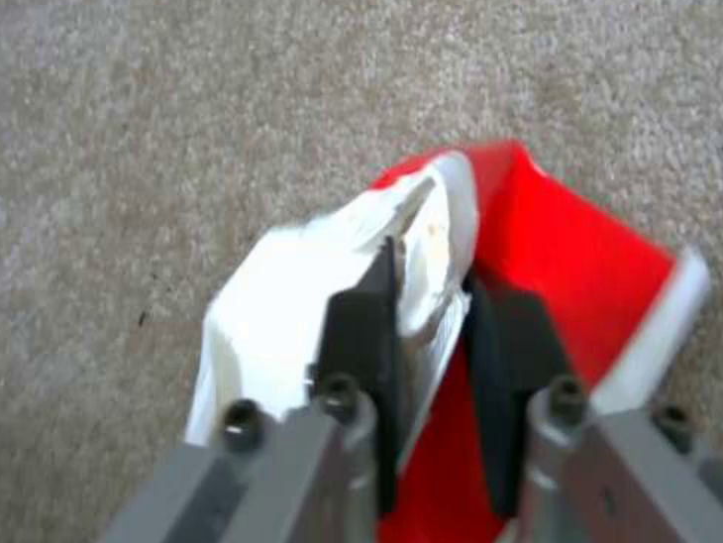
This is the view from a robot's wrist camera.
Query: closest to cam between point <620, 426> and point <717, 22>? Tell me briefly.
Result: Looks like point <620, 426>.
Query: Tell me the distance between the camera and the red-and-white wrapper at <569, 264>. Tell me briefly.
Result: Depth: 12.0 centimeters.
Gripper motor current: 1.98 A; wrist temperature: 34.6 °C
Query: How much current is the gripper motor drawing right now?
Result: The gripper motor is drawing 1.98 A.
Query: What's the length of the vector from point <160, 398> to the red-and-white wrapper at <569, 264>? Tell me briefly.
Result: 12.5 centimeters
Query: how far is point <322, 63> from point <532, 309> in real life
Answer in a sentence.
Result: The distance is about 11.7 centimeters.
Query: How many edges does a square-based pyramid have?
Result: Eight edges
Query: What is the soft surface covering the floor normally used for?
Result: Covering floors for comfort
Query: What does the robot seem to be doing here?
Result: It seems to be picking up a crumpled red and white item from the floor.
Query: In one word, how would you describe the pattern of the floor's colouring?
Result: Speckled
